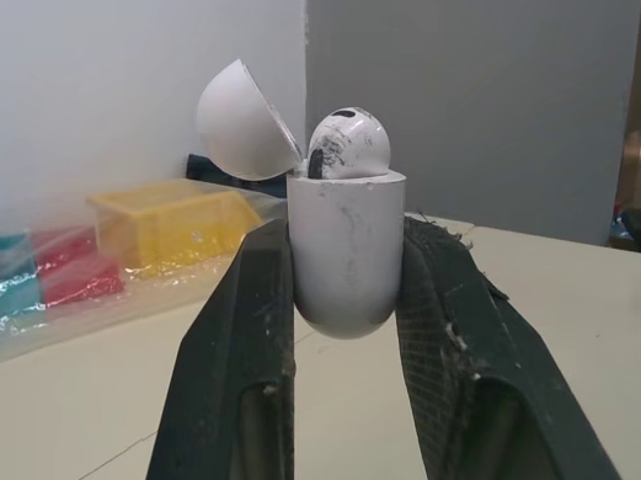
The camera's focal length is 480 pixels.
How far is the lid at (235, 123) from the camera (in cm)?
8.2
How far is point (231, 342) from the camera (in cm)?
6.3
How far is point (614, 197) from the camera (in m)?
0.792
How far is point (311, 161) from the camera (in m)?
0.082
